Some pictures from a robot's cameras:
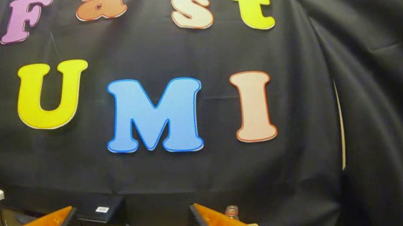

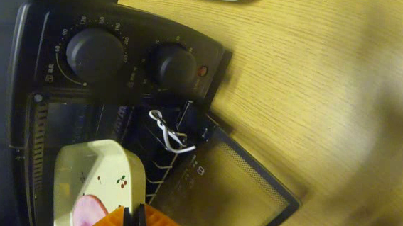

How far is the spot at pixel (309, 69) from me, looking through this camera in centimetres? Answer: 16.9
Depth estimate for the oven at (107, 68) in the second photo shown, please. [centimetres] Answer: 12.7
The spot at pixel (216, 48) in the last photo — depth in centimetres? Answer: 19.7
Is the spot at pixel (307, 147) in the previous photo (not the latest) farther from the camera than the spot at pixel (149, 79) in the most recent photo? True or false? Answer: true
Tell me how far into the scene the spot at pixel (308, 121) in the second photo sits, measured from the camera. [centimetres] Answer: 17.2
